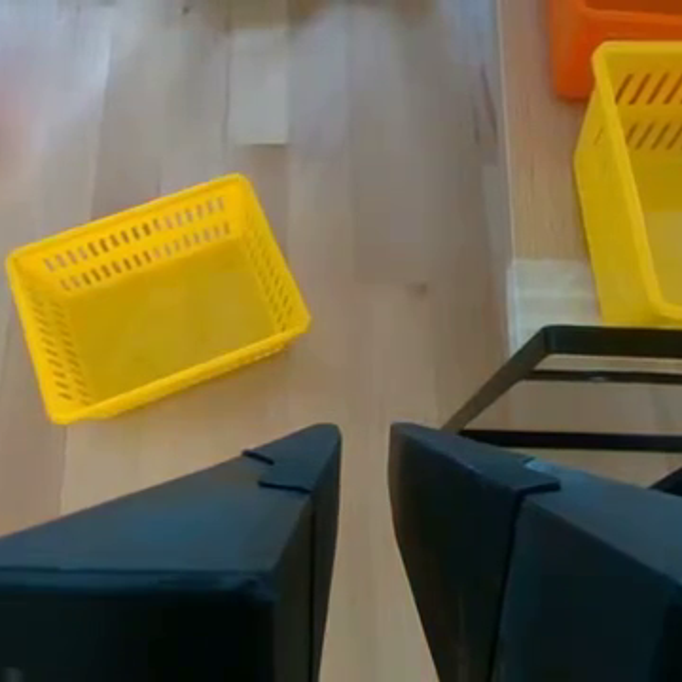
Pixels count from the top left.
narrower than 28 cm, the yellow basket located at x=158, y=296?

Yes.

